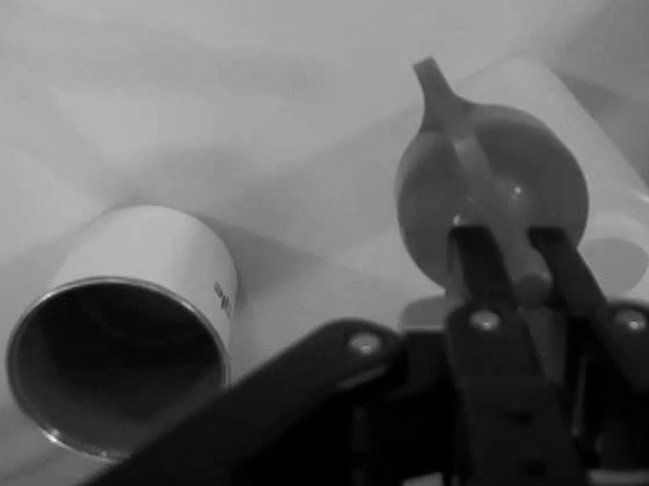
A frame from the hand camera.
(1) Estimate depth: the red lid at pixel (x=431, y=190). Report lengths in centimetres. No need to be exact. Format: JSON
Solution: {"estimate_cm": 19}
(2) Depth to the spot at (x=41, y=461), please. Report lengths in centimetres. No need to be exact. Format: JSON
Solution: {"estimate_cm": 52}
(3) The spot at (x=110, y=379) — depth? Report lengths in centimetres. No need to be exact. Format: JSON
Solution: {"estimate_cm": 44}
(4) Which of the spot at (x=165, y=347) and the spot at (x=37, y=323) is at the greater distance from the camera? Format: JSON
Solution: {"estimate": "spot at (x=165, y=347)"}
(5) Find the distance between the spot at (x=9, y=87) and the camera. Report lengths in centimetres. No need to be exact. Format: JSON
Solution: {"estimate_cm": 41}
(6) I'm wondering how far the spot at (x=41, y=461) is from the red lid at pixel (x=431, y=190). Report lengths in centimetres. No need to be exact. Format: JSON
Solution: {"estimate_cm": 40}
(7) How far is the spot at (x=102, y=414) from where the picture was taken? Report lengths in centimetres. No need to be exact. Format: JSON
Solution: {"estimate_cm": 42}
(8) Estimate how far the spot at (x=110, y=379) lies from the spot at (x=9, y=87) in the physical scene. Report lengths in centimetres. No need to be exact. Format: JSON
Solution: {"estimate_cm": 15}
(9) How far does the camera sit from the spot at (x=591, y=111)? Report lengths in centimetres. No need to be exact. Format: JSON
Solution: {"estimate_cm": 42}
